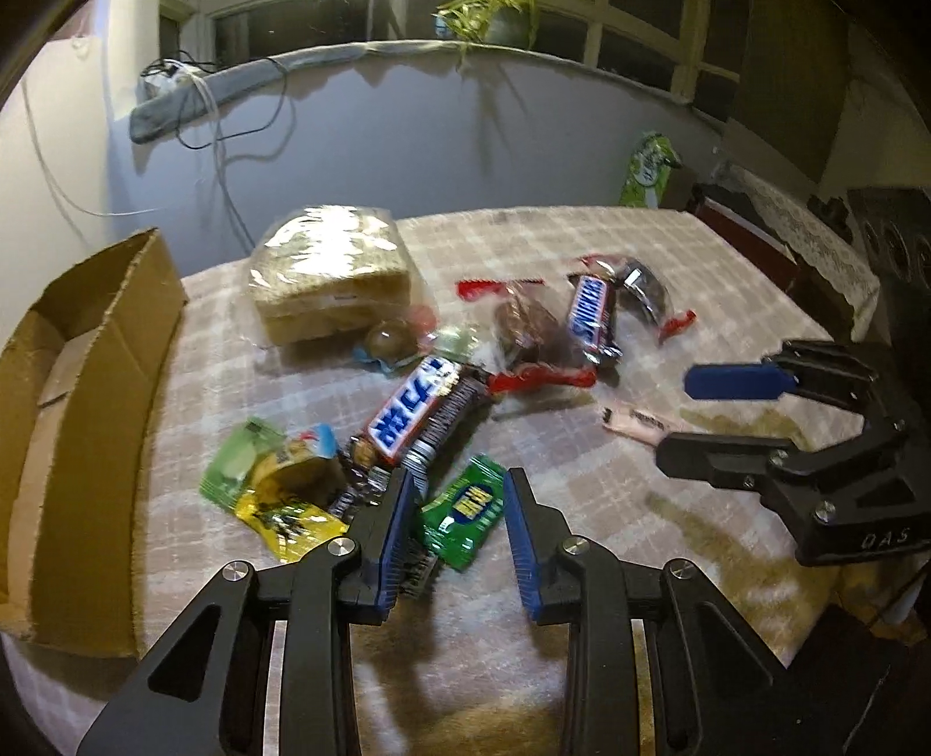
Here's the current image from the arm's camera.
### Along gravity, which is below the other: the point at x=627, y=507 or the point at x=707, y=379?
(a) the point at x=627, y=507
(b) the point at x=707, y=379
(a) the point at x=627, y=507

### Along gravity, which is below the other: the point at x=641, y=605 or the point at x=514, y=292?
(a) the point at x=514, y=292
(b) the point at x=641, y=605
(a) the point at x=514, y=292

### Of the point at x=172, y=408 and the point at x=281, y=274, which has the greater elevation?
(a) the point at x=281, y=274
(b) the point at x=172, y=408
(a) the point at x=281, y=274

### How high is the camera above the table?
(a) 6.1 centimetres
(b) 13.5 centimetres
(b) 13.5 centimetres

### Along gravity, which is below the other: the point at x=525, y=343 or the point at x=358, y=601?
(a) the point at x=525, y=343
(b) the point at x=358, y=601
(a) the point at x=525, y=343

